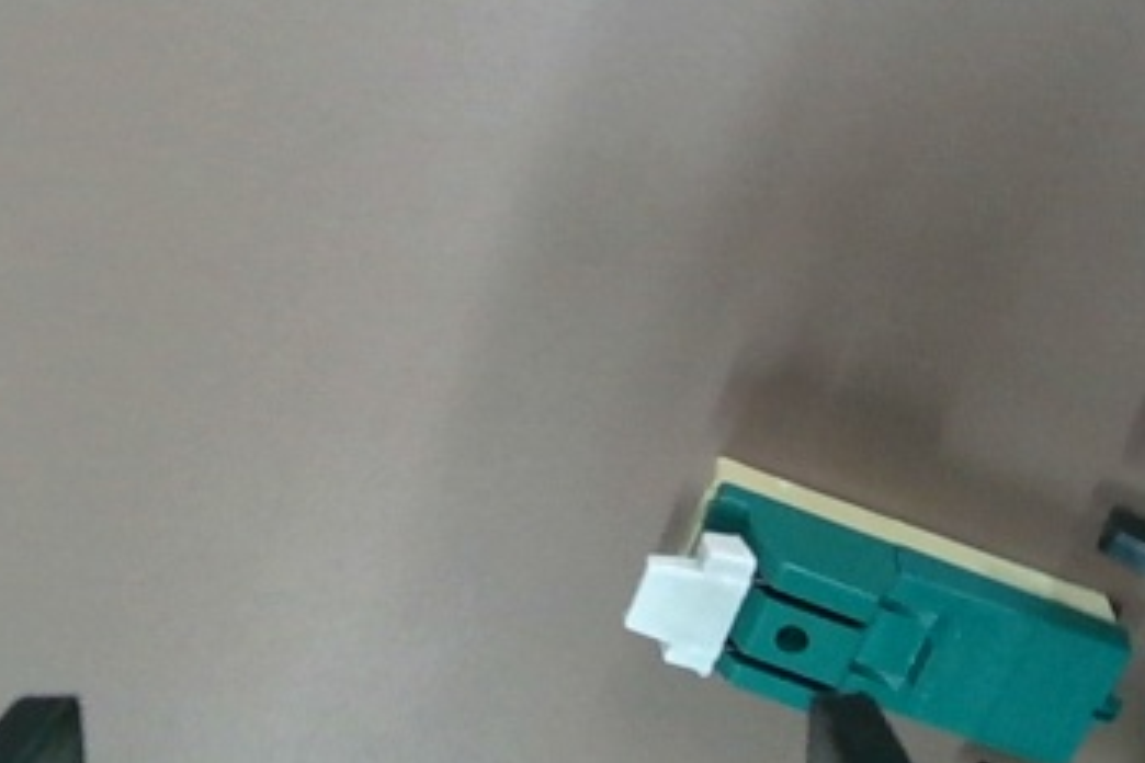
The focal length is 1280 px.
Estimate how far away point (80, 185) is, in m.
0.381
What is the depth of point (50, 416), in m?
0.405
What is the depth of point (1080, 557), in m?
0.367
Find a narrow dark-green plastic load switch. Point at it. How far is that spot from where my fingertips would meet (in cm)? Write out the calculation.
Where the fingertips would meet: at (441, 738), depth ≈ 16.4 cm
Narrow dark-green plastic load switch: at (804, 596), depth ≈ 32.9 cm
Forward = object depth - fingertip depth = 32.9 - 16.4 = 16.5 cm
Right of the fingertips ≈ 8.3 cm
Down from the fingertips ≈ 2.4 cm
Straight-line distance = sqrt(forward^2 + right^2 + down^2) = sqrt(16.5^2 + 8.3^2 + 2.4^2) = 18.6 cm
